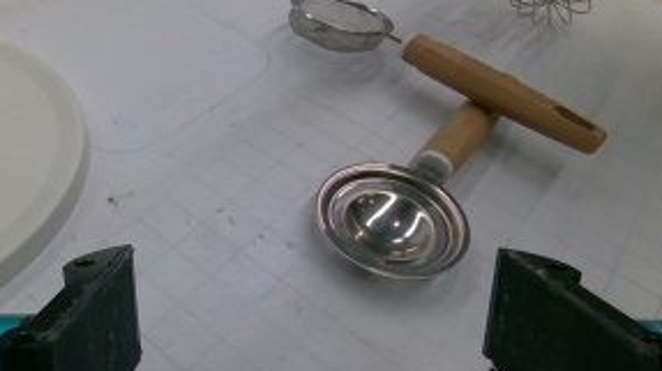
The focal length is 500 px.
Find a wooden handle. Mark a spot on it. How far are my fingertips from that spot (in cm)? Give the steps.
Where the fingertips would meet: at (306, 286), depth ≈ 11.4 cm
Wooden handle: at (457, 70), depth ≈ 28.1 cm
Forward = object depth - fingertip depth = 28.1 - 11.4 = 16.7 cm
Right of the fingertips ≈ 10.0 cm
Down from the fingertips ≈ -11.1 cm
Distance = √(forward² + right² + down²) = √(16.7² + 10.0² + (-11.1)²) = 22.4 cm
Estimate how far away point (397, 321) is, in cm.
21.6
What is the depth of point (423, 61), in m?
0.291
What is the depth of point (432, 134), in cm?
29.5
